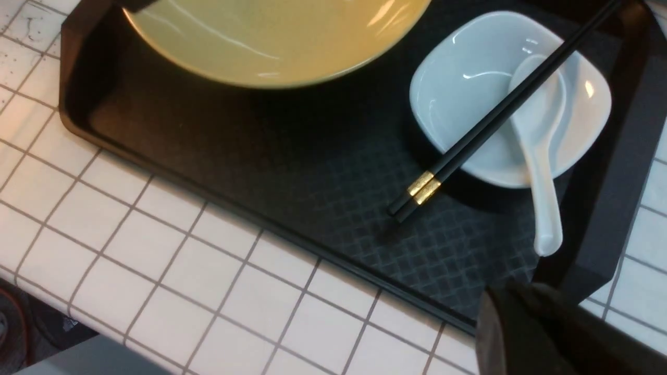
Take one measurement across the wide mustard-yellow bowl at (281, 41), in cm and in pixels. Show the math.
Physical size ≈ 16.3 cm
Edge pixels: (148, 44), (394, 44)
Size in pixels = 394 − 148 = 246 px
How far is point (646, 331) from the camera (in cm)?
31.3
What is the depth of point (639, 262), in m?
0.330
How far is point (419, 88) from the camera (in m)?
0.341
